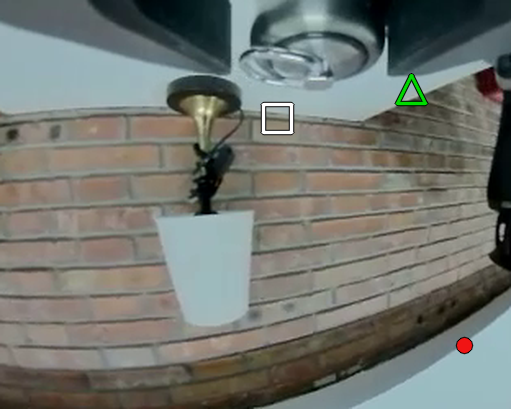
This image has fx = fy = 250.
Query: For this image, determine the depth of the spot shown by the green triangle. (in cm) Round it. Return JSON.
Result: {"value_cm": 37}
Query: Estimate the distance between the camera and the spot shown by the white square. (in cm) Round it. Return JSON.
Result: {"value_cm": 55}
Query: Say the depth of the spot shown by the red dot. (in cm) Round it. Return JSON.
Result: {"value_cm": 53}
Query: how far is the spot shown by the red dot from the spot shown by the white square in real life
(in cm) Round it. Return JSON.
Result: {"value_cm": 87}
